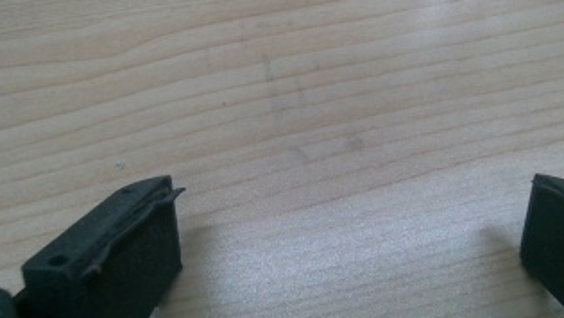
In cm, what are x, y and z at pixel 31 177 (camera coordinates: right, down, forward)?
(-7.5, 0.6, 12.2)

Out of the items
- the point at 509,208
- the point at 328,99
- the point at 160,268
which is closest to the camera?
the point at 160,268

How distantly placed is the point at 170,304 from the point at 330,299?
0.134 ft

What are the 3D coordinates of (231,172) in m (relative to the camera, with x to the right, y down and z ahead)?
(-0.015, 0.004, 0.117)

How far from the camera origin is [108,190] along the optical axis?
0.387ft

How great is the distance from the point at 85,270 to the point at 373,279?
68 millimetres

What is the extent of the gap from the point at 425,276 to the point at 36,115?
5.12 inches

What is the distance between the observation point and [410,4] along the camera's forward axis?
0.469 feet

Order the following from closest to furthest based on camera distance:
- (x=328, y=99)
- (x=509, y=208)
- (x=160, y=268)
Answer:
(x=160, y=268) → (x=509, y=208) → (x=328, y=99)

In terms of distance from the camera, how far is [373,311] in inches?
3.76

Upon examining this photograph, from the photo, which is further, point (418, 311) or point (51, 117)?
point (51, 117)

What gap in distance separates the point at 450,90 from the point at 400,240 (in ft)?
0.18

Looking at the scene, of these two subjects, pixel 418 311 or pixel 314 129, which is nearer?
pixel 418 311

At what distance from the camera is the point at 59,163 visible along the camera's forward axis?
12.3 centimetres

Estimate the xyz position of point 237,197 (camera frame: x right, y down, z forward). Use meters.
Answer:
(-0.013, 0.011, 0.113)

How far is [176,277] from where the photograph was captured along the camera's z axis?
10.4 centimetres

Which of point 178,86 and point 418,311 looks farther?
point 178,86

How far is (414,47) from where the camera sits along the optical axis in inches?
5.25

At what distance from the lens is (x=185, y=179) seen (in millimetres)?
117

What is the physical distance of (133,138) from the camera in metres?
0.12

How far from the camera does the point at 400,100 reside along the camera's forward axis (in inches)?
4.88

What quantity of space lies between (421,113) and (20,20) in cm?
15.0

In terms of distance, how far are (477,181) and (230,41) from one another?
0.310ft
